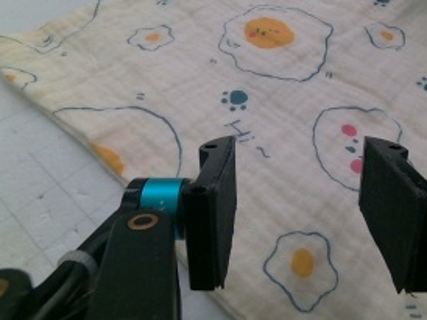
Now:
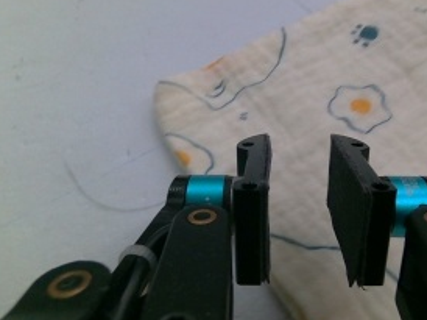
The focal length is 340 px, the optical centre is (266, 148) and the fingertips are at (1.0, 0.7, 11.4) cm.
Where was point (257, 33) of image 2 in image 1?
[78, 5]
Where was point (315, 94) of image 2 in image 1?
[119, 34]
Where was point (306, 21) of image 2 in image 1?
out of view
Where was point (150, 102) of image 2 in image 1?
out of view
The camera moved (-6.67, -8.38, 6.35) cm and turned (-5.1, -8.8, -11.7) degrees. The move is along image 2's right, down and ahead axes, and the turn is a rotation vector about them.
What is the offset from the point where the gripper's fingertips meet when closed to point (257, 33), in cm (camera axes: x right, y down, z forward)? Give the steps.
Match in image 1: (78, 5)
Lens distortion: small
Without the rotation = (78, 5) rotated by (5.1, 8.8, 11.7) degrees = (169, -51)
Disparity in x = 169 − 257 = -88 px
Pixels from centre = 169 − 266 = -97 px
Depth = (focal length × move right − pixels from centre × move ahead) ÷ disparity = (340 × (-6.67) − (-97) × 6.35) ÷ (-88) = (-2267.8 − (-615.95)) ÷ (-88) = -1651.85 ÷ (-88) = 18.8 cm
Right of the camera = (x − centre x) × depth ÷ focal length = (257 − 266) × 18.8 ÷ 340 = -0.5 cm
Down from the camera = (y − centre y) × depth ÷ focal length = (33 − 148) × 18.8 ÷ 340 = -6.4 cm
From the fingertips = (right, down, depth) − fingertips = (-0.5, -6.4, 18.8) − (1.0, 0.7, 11.4) = (-1.5, -7.1, 7.4) cm
Between the fingers? no
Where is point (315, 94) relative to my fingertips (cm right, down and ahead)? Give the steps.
Match in image 1: (119, 34)
Lens distortion: small
Without the rotation = (119, 34) rotated by (5.1, 8.8, 11.7) degrees = (201, -17)
Disparity in x = 201 − 315 = -114 px
Pixels from centre = 201 − 266 = -65 px
Depth = (focal length × move right − pixels from centre × move ahead) ÷ disparity = (340 × (-6.67) − (-65) × 6.35) ÷ (-114) = (-2267.8 − (-412.75)) ÷ (-114) = -1855.05 ÷ (-114) = 16.3 cm
Right of the camera = (x − centre x) × depth ÷ focal length = (315 − 266) × 16.3 ÷ 340 = 2.3 cm
Down from the camera = (y − centre y) × depth ÷ focal length = (94 − 148) × 16.3 ÷ 340 = -2.6 cm
From the fingertips = (right, down, depth) − fingertips = (2.3, -2.6, 16.3) − (1.0, 0.7, 11.4) = (1.3, -3.3, 4.9) cm
Between the fingers? no
